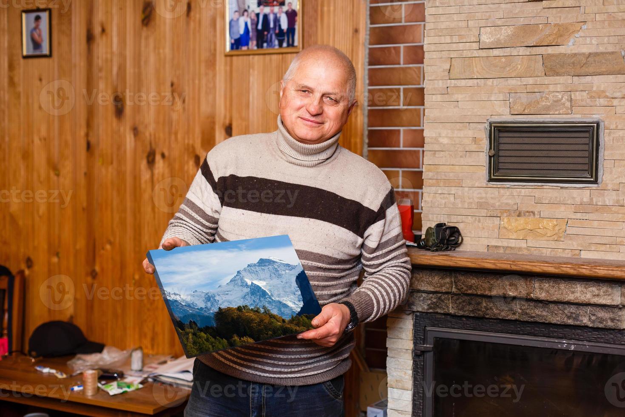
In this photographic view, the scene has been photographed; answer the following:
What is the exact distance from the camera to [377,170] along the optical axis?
1.47 metres

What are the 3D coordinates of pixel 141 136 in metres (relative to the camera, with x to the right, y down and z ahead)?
(-0.79, -0.33, 2.60)

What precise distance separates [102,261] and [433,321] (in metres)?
1.63

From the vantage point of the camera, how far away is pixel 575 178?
6.03 feet

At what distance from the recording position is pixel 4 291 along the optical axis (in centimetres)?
269

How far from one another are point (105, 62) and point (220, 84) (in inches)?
23.7

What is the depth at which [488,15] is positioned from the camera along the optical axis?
190 centimetres

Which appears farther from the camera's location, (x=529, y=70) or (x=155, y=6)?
(x=155, y=6)

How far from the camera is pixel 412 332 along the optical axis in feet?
6.35

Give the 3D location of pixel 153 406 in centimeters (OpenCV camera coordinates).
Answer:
(-59, 73, 209)

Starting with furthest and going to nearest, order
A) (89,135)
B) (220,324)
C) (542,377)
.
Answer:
(89,135) > (542,377) > (220,324)

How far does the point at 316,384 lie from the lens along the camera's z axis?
4.49 ft

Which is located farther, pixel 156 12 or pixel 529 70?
pixel 156 12

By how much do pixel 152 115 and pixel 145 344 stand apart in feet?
3.54

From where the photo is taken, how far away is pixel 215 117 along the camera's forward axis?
2.49 m

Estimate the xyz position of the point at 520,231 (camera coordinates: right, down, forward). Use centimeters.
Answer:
(70, 8, 189)

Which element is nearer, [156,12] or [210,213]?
[210,213]

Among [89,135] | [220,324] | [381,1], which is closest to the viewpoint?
[220,324]

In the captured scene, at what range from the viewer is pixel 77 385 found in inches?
89.0

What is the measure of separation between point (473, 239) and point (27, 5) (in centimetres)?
234

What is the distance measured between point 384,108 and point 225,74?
0.72 metres

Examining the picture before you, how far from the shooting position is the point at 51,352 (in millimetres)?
2570

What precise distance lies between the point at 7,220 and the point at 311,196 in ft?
6.94
